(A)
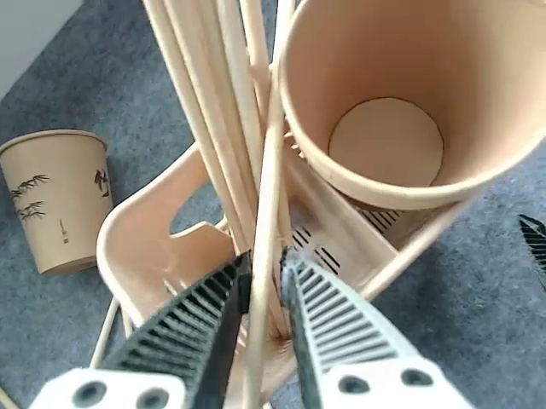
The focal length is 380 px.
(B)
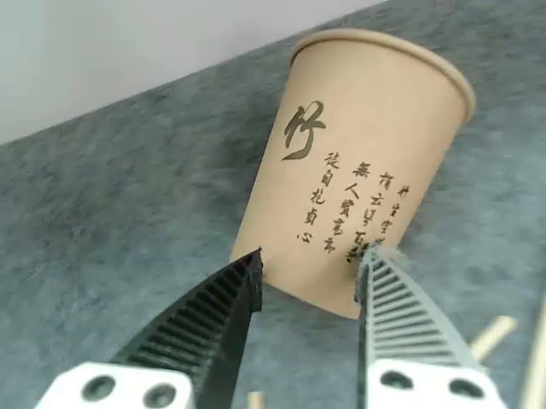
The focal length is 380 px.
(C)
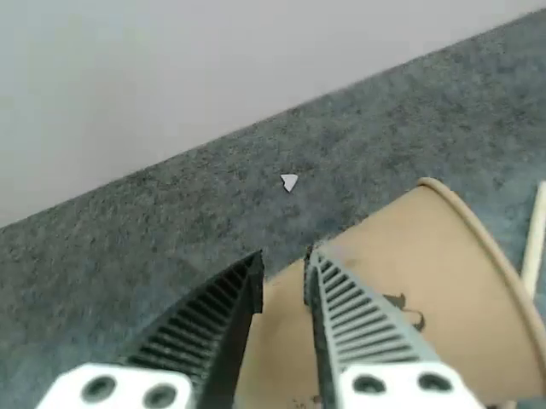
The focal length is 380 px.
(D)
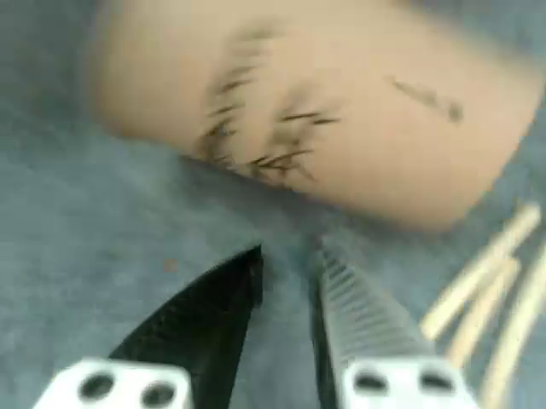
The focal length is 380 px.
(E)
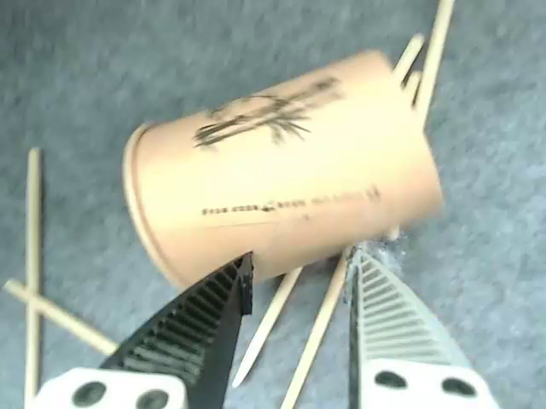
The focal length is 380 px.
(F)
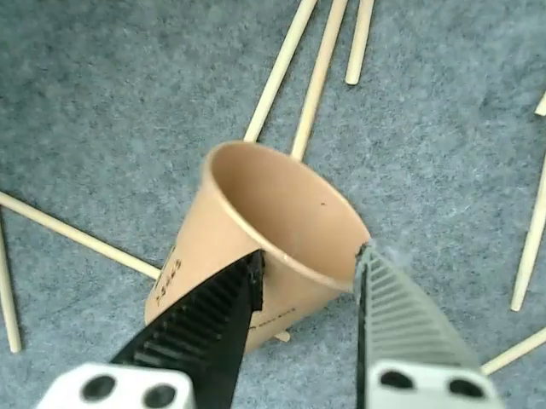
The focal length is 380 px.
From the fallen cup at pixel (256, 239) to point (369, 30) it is 9.6 cm.
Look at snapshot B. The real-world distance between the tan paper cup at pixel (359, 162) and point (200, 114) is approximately 12.3 cm.
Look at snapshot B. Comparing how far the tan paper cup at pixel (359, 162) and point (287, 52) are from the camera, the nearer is the tan paper cup at pixel (359, 162).
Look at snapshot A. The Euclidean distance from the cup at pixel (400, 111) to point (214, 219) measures 16.2 cm.
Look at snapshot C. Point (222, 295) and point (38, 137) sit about 28.2 cm from each other.
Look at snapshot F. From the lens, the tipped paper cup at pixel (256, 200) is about 17.9 cm away.
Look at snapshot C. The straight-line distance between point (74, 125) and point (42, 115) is 2.4 cm.
